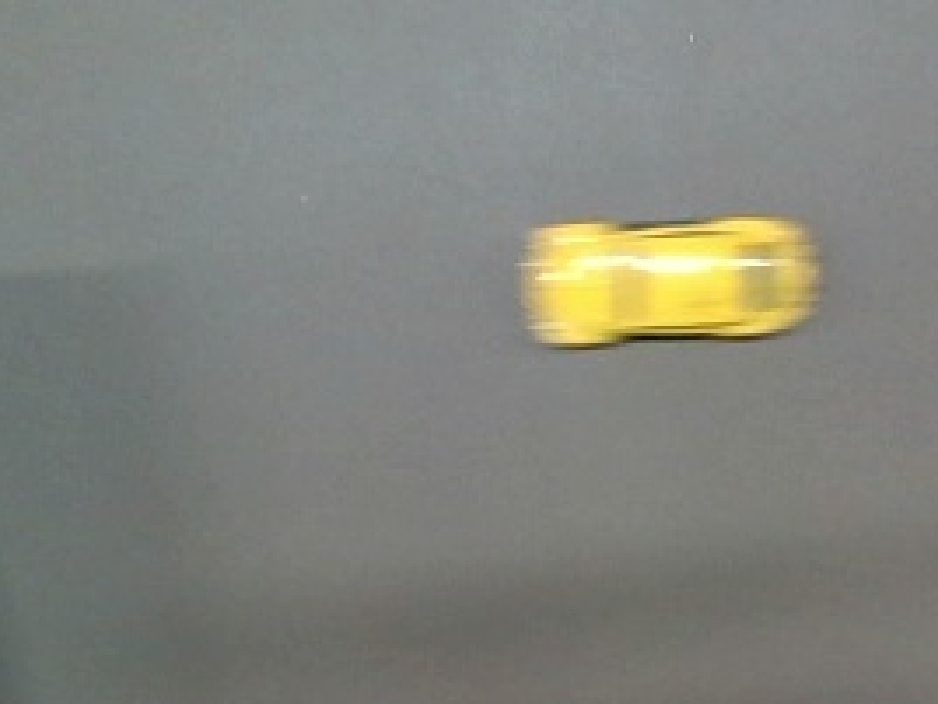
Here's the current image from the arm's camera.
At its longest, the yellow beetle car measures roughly 5 in.
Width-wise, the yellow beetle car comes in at 2 in.
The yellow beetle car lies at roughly 22 in from the camera.
